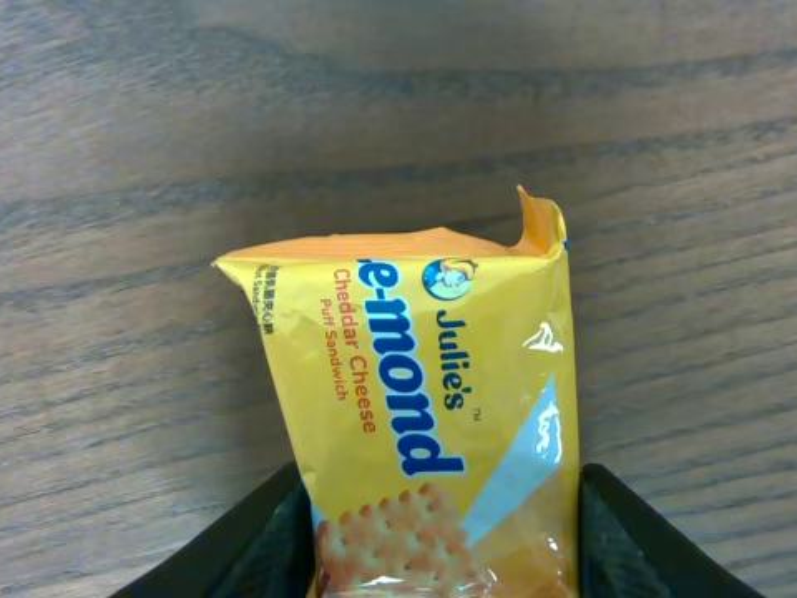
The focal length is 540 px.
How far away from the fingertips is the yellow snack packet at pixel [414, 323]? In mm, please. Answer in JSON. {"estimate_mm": 35}
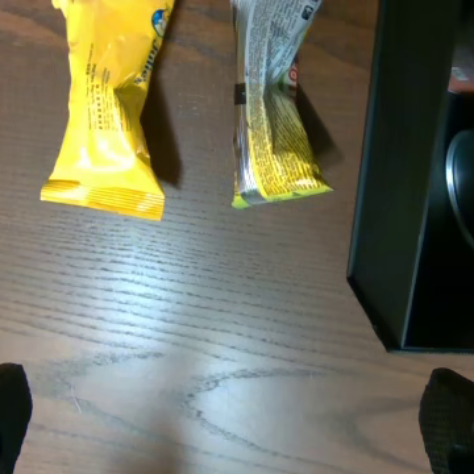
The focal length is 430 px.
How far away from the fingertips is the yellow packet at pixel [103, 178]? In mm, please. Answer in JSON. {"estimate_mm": 149}
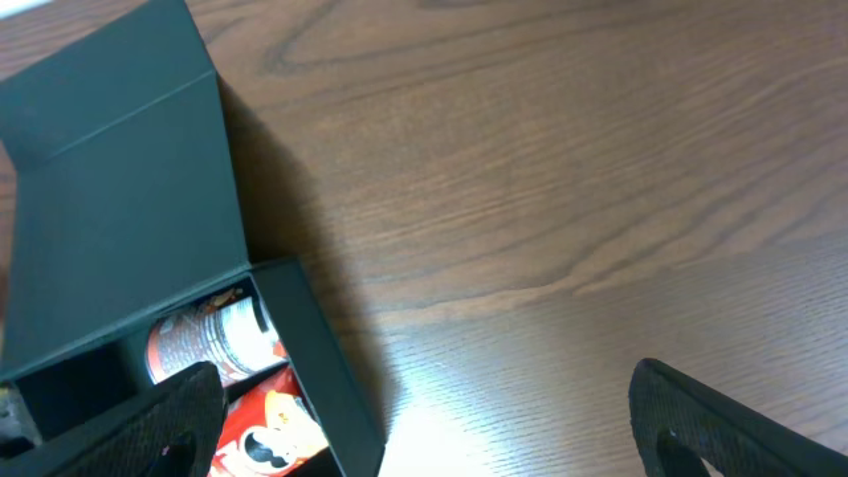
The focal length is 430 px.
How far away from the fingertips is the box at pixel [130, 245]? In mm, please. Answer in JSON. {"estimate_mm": 303}
